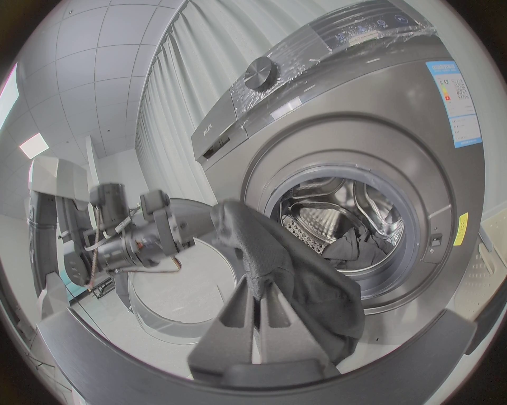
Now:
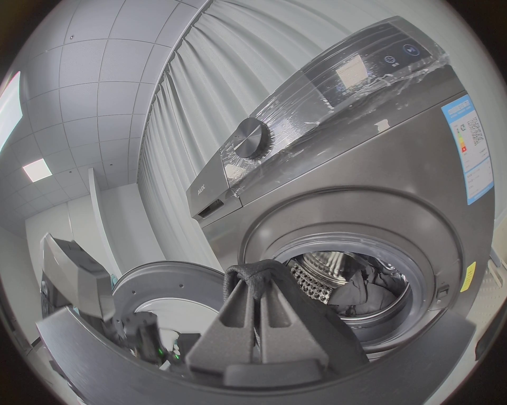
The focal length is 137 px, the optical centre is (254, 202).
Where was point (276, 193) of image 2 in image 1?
[281, 122]
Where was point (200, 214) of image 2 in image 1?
[204, 155]
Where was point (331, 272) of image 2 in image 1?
[325, 233]
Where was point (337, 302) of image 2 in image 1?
[330, 255]
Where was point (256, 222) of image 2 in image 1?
[259, 153]
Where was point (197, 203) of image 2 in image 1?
[202, 143]
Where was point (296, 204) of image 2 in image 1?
[298, 133]
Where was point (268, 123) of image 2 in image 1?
[277, 61]
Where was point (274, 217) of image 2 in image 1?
[277, 148]
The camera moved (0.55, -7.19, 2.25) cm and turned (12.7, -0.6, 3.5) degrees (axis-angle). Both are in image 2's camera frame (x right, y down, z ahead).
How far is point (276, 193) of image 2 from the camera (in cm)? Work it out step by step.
Same point in image 1: (281, 122)
Lens distortion: too large to triangulate
Depth by eye ≈ 19.9 cm
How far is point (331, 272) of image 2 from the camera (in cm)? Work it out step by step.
Same point in image 1: (325, 233)
Lens distortion: too large to triangulate
Depth by eye ≈ 50.6 cm
